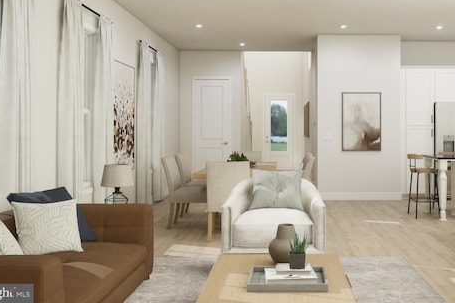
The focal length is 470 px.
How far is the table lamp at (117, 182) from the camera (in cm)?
444.1
